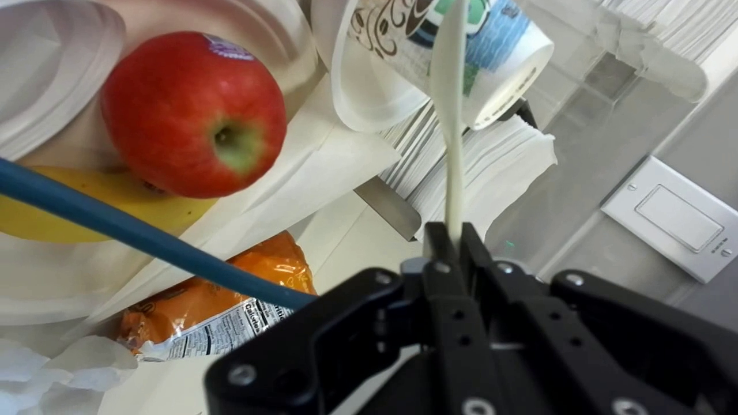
From the viewpoint of this photo, the red apple is 16 centimetres away.
From the viewpoint of this photo, the cream-white spoon is 15 centimetres away.
The depth of the banana is 21 centimetres.
